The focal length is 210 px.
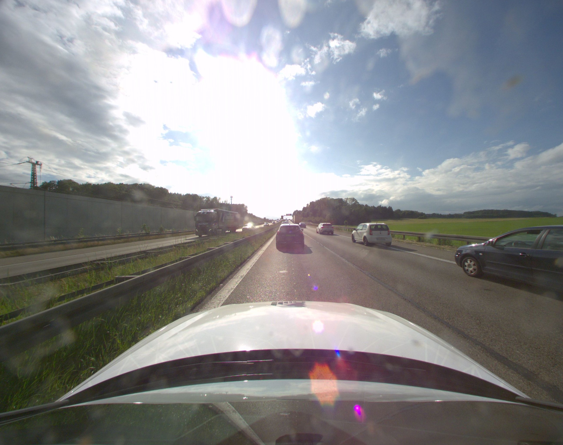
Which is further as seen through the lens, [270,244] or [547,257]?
[270,244]

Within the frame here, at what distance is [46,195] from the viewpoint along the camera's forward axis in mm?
22039

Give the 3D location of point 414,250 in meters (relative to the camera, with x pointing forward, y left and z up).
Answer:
(10.91, -6.66, -1.51)

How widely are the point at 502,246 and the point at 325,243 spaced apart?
10250mm

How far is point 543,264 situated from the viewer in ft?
13.7

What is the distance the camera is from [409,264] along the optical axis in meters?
7.48

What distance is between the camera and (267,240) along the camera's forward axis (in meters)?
18.1

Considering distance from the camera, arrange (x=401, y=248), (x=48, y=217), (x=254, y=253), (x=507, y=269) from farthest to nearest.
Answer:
1. (x=48, y=217)
2. (x=401, y=248)
3. (x=254, y=253)
4. (x=507, y=269)

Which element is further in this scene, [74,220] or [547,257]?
[74,220]

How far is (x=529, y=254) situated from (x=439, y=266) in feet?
9.21

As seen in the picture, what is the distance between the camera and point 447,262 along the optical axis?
304 inches

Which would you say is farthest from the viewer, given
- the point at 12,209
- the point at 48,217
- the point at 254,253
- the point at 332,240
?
the point at 48,217

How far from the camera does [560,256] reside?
3.92 m

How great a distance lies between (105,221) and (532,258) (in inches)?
1529

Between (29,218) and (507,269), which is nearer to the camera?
(507,269)

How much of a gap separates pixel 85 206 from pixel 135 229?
9244mm

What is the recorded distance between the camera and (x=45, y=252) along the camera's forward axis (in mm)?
16192

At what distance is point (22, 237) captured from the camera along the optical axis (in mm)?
19893

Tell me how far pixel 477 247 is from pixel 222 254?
7933mm

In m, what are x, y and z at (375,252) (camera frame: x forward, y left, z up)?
(10.48, -4.49, -1.54)

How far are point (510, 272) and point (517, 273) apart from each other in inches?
5.7

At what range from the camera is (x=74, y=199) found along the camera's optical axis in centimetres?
2500

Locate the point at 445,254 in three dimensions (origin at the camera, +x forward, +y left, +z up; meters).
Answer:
(9.53, -7.25, -1.48)
